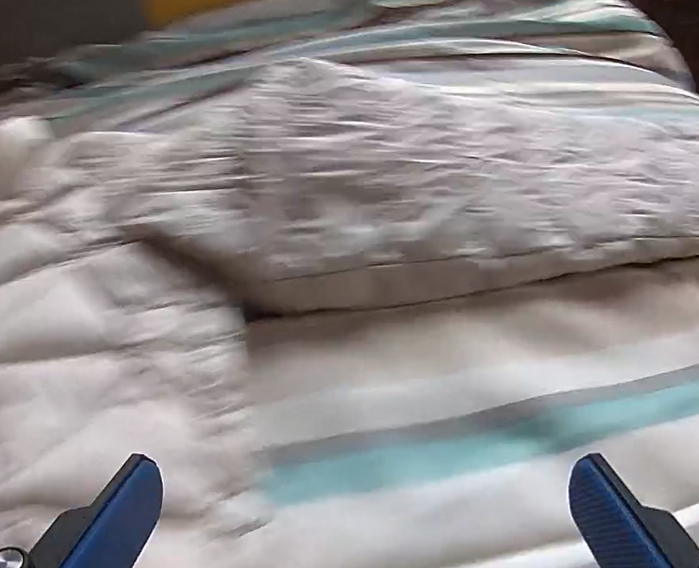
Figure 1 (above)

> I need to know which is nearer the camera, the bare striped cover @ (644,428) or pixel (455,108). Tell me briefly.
That's the bare striped cover @ (644,428).
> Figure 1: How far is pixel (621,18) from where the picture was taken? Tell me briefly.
Around 0.620 metres.
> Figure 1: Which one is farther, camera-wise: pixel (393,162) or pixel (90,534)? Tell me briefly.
The more distant is pixel (393,162).
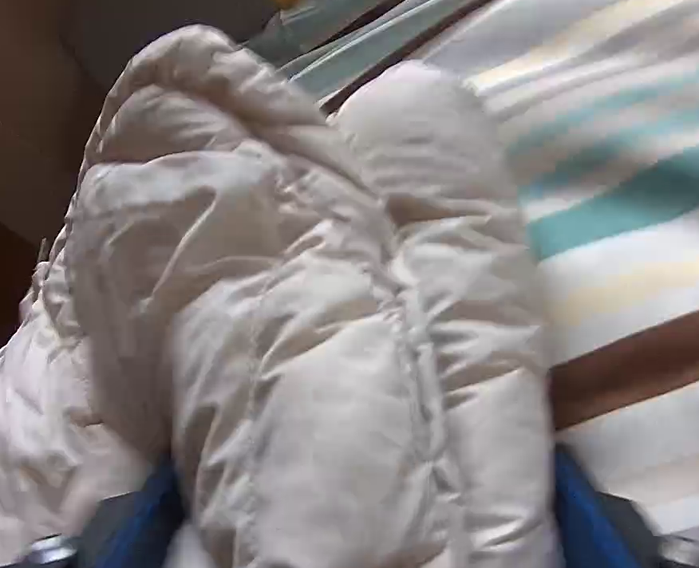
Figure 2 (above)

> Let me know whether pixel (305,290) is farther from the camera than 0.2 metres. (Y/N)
N
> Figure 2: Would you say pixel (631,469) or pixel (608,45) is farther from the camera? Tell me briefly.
That would be pixel (608,45).
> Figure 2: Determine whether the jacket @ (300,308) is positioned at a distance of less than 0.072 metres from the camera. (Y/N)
N
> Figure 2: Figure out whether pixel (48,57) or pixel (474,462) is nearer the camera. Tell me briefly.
Pixel (474,462) is nearer.
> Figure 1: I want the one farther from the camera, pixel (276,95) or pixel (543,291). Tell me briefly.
That's pixel (276,95).
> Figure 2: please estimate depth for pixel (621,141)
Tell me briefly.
About 0.144 metres.
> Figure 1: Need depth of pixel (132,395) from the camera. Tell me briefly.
Somewhere near 0.179 metres.
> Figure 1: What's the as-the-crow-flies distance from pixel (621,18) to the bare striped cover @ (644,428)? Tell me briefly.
The distance is about 0.740 metres.
